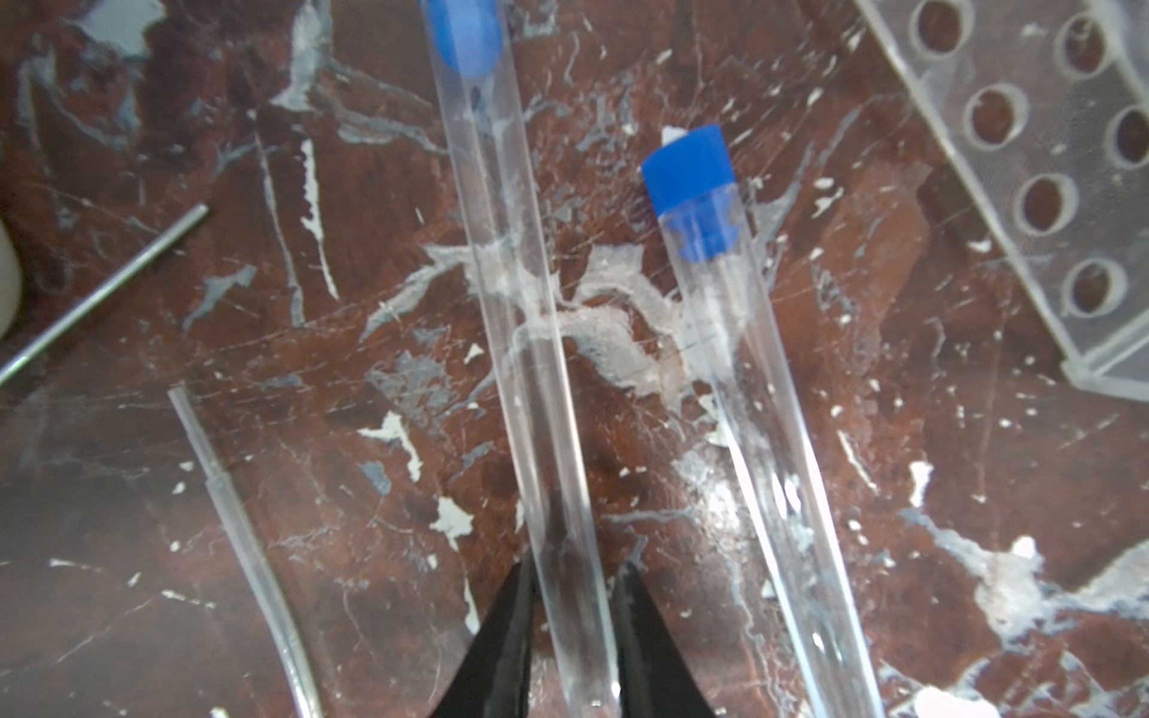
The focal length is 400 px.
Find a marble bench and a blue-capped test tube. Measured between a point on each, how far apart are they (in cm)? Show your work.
Marble bench: pixel (933, 435), depth ≈ 9.0 cm
Blue-capped test tube: pixel (519, 322), depth ≈ 9.0 cm
Difference across the image ≈ 9.6 cm
Depth difference = 9.0 - 9.0 = 0.0 cm
Distance = sqrt(difference across the image^2 + depth difference^2) = sqrt(9.6^2 + 0.0^2) = 9.6 cm
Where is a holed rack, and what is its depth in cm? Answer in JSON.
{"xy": [1019, 125], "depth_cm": 7.9}
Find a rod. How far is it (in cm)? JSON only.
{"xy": [105, 291], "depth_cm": 8.9}
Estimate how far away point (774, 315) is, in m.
0.09
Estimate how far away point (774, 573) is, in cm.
9.5
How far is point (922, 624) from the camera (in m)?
0.10
